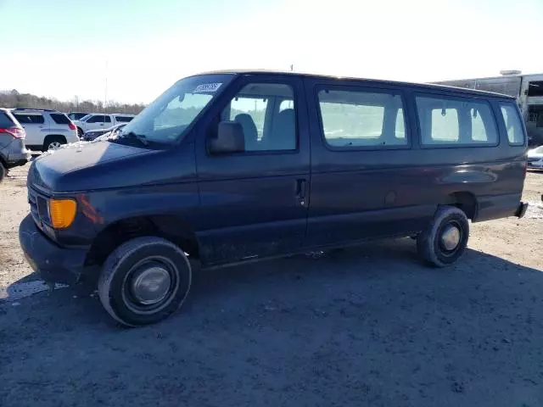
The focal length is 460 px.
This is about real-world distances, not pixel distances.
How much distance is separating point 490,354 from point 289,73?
9.75ft

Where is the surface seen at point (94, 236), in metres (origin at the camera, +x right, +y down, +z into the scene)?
(-1.36, 0.26, 3.55)

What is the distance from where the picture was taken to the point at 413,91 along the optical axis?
5270 mm

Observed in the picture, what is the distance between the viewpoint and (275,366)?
3293 mm

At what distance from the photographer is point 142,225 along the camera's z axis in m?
4.02

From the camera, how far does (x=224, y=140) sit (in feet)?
12.4

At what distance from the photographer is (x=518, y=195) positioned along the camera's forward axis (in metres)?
6.24

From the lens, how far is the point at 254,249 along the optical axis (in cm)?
430

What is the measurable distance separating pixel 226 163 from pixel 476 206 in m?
3.55

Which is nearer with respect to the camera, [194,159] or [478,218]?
[194,159]

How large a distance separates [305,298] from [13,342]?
2.50 metres

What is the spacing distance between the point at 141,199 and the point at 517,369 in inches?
123

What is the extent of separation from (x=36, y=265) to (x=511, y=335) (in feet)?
13.0

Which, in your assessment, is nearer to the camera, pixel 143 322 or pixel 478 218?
pixel 143 322

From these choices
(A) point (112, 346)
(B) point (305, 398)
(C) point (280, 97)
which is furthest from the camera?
(C) point (280, 97)

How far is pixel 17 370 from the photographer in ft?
10.2

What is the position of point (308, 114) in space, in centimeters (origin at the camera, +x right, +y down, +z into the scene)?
(35, -85, 438)

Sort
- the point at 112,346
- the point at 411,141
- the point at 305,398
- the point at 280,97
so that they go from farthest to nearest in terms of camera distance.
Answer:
the point at 411,141
the point at 280,97
the point at 112,346
the point at 305,398

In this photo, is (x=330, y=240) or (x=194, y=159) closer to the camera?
(x=194, y=159)

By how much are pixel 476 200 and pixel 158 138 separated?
13.2 feet

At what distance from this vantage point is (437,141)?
5391 mm

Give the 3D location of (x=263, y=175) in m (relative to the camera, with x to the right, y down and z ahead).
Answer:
(-0.07, -0.25, 4.14)

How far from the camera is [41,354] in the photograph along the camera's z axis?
3336mm
